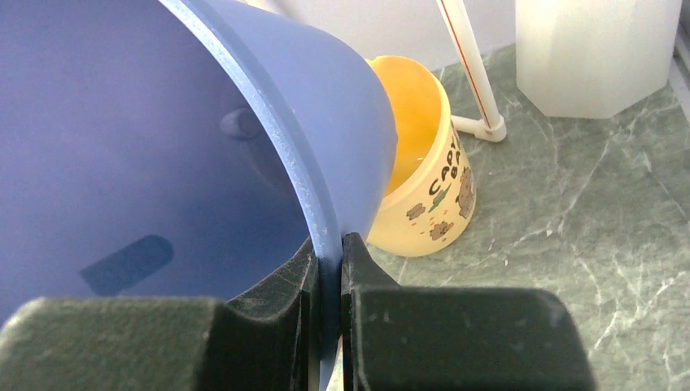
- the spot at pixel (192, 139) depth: 0.223 metres.
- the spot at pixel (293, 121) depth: 0.104 metres.
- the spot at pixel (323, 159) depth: 0.113 metres.
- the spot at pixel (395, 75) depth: 0.490 metres.
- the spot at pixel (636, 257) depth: 0.451 metres.
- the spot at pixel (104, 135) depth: 0.201 metres.
